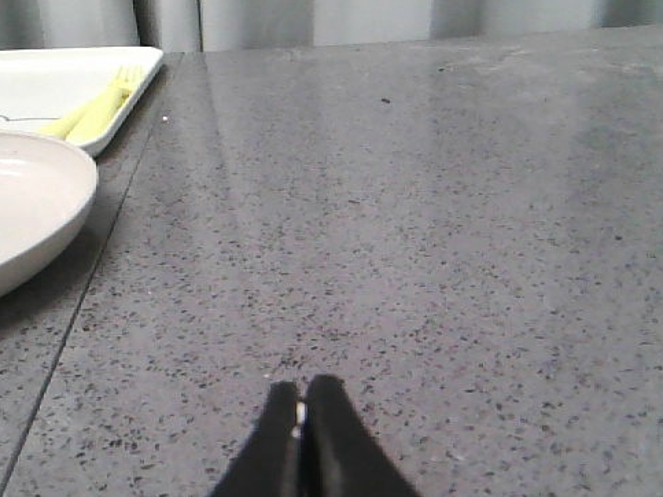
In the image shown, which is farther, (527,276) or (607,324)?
(527,276)

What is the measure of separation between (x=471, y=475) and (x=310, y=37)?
57.2 cm

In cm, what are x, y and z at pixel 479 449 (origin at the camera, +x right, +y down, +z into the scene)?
(4.4, 5.9, 20.3)

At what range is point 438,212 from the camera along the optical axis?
339mm

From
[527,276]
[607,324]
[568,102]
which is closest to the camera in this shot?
[607,324]

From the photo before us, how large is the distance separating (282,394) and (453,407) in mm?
124

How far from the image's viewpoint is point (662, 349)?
0.799ft

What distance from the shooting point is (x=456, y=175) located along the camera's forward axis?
14.83 inches

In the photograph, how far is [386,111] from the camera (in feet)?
1.55

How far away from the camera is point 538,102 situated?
0.48 metres

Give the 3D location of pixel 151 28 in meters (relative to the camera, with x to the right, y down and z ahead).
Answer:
(-0.176, -0.216, 0.656)

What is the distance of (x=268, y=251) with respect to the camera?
0.31m

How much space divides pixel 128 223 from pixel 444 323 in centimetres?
16.9

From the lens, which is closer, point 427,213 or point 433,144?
point 427,213

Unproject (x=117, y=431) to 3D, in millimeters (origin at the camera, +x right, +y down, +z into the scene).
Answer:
(-67, 57, 210)

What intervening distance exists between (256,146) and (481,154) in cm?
13.7

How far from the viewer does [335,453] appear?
87mm

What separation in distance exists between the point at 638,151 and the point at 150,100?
1.101 feet

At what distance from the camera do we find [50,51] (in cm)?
60.2

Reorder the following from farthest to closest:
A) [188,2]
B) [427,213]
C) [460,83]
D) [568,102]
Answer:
[188,2], [460,83], [568,102], [427,213]

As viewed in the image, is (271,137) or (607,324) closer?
(607,324)

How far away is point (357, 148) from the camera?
41.5 cm

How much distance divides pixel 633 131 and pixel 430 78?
0.17m
